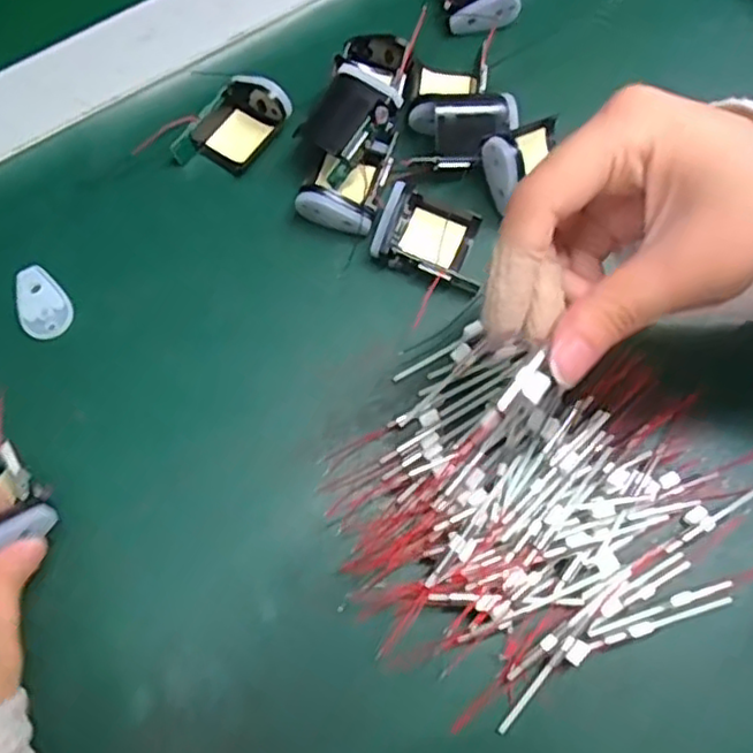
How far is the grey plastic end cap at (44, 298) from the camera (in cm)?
33.1
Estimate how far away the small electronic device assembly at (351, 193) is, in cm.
34.3
